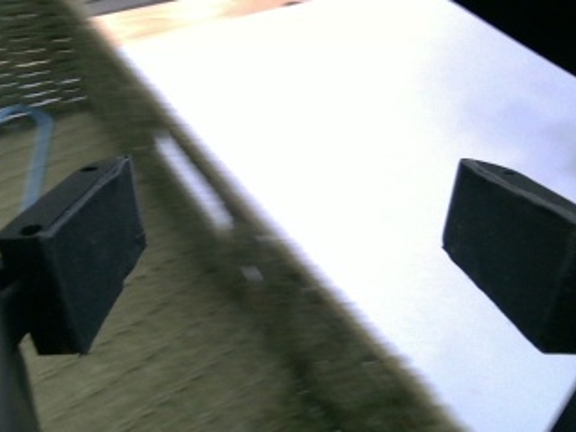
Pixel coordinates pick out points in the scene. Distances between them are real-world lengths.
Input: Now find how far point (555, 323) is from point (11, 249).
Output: 9.9 centimeters
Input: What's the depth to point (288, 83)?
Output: 42.5 centimeters
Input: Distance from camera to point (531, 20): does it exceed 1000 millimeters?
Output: Nope
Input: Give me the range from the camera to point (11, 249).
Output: 6.4 centimeters
